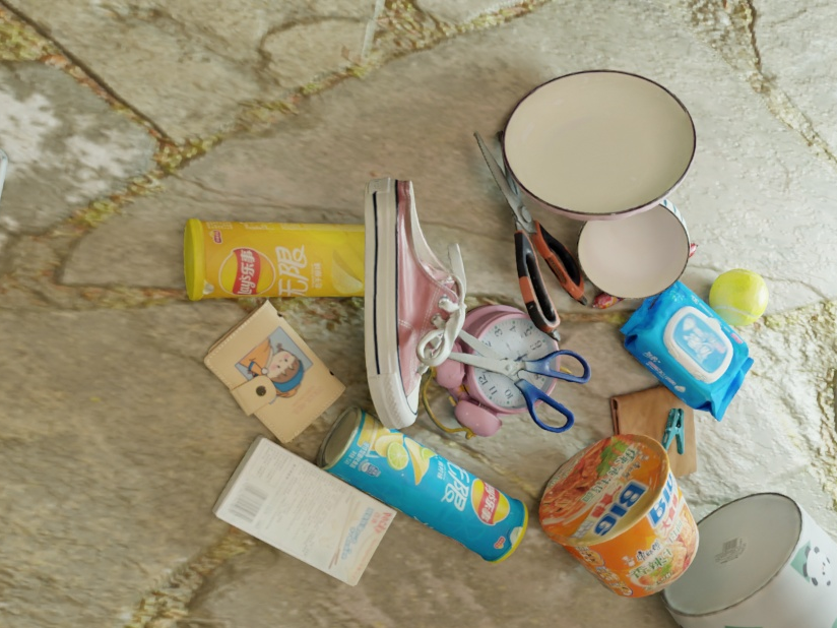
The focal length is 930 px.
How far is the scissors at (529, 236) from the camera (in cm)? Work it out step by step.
Edge pixels: (497, 139), (558, 341)
Physical span parallel to the image plane ≈ 21.4 cm
Apparent span = sqrt((558 - 497)^2 + (341 - 139)^2) = 211 px
Distance from the camera = focal length * physical span / apparent span = 930 * 21.4 / 211 = 94.3 cm
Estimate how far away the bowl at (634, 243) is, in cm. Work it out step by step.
Edge pixels: (581, 268), (689, 238)
Physical span parallel to the image plane ≈ 11.9 cm
Apparent span = sqrt((689 - 581)^2 + (268 - 238)^2) = 112 px
Distance from the camera = focal length * physical span / apparent span = 930 * 11.9 / 112 = 98.8 cm
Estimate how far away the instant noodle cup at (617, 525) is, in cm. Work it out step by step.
Edge pixels: (570, 458), (684, 573)
Physical span parallel to the image plane ≈ 17.0 cm
Apparent span = sqrt((684 - 570)^2 + (573 - 458)^2) = 162 px
Distance from the camera = focal length * physical span / apparent span = 930 * 17.0 / 162 = 97.6 cm
